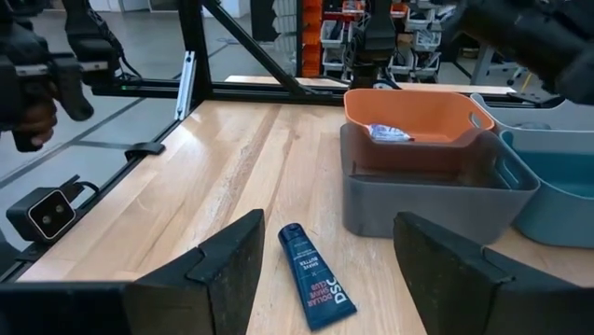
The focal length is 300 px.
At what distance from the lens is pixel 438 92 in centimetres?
50.4

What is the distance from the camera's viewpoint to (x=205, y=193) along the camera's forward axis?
41.1 cm

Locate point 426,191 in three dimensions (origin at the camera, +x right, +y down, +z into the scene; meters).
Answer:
(0.126, 0.024, 0.292)

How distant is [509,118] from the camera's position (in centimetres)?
50.0

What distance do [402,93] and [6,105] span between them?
1.690ft

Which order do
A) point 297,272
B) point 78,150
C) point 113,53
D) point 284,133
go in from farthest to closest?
point 78,150 > point 113,53 > point 284,133 > point 297,272

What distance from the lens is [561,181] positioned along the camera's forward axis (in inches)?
16.21

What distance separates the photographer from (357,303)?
0.903 feet

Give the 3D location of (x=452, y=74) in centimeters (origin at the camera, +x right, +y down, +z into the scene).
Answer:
(168.1, -100.5, 322.5)

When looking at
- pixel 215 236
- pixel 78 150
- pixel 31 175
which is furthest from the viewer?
pixel 78 150

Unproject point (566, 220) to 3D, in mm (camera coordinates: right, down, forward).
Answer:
(271, 53, 298)

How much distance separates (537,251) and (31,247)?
0.552 metres

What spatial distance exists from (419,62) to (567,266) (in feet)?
6.806

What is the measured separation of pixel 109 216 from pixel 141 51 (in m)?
4.154

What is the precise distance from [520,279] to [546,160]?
1.495 feet

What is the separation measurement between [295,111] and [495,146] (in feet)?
1.242

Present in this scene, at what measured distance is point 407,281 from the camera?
9.3cm

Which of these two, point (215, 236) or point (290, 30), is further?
point (290, 30)

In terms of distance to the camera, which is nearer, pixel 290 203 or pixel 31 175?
pixel 290 203

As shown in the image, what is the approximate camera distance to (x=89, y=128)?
7.873ft

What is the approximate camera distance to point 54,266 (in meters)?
0.310

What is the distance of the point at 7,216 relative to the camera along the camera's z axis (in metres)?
0.309

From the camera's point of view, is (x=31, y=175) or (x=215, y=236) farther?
(x=31, y=175)
